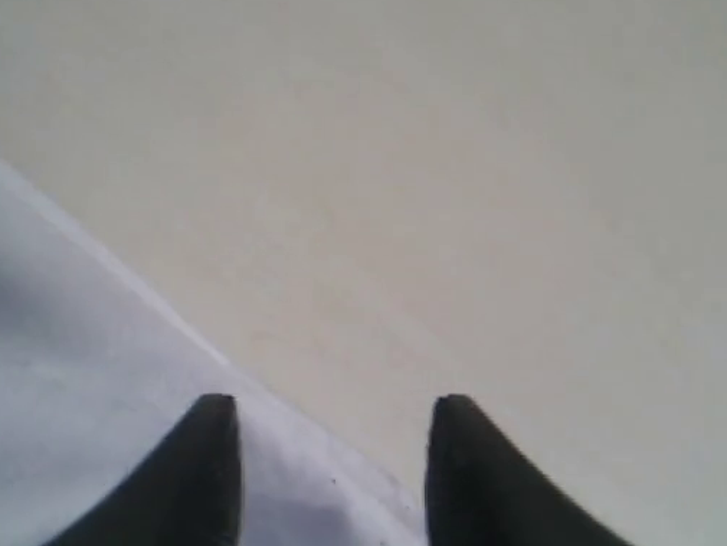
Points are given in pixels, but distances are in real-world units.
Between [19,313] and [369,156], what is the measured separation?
110 millimetres

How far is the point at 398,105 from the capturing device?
0.744 ft

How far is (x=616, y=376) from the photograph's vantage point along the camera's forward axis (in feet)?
0.84

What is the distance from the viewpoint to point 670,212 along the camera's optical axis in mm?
283

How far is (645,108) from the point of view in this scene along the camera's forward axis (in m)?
0.28

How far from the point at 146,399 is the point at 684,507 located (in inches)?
7.72

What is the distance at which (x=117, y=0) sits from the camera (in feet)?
0.61

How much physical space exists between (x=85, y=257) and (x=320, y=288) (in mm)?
66

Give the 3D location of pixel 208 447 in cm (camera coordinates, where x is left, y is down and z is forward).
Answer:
(2.1, 2.3, 9.5)

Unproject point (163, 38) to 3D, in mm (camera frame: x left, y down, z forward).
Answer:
(55, -64, 190)

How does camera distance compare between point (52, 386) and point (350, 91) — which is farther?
point (350, 91)

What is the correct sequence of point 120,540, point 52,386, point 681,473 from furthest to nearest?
point 681,473, point 52,386, point 120,540

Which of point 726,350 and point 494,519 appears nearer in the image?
point 494,519

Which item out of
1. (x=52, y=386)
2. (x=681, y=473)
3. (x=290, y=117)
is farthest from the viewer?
(x=681, y=473)

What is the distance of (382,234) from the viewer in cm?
21.8

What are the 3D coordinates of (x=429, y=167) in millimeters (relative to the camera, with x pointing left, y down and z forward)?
(-21, -34, 230)

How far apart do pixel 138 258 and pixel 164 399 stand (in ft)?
0.12

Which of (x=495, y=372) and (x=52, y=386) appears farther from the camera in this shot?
(x=495, y=372)

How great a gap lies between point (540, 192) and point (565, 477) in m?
0.10

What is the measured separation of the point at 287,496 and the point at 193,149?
0.10m

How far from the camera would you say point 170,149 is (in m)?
0.19

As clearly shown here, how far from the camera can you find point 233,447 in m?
0.11

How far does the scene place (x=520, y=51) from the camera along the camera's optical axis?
10.11 inches
